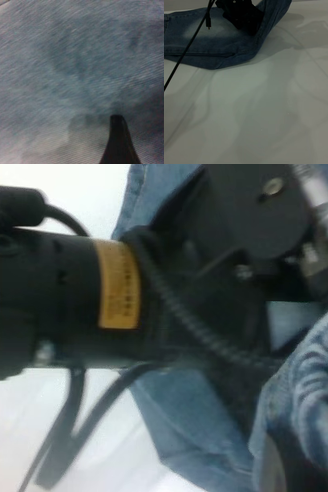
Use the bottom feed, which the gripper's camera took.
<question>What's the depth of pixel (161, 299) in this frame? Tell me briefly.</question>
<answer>Around 22.7 centimetres.</answer>
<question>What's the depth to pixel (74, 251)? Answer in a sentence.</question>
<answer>The camera is 22.2 centimetres from pixel (74, 251).</answer>
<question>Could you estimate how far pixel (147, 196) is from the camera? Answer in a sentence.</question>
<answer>It's roughly 45.6 centimetres from the lens.</answer>
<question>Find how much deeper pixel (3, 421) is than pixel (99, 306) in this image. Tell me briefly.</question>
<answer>35.8 centimetres farther.</answer>
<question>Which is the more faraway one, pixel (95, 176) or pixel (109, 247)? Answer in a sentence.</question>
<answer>The more distant is pixel (95, 176).</answer>
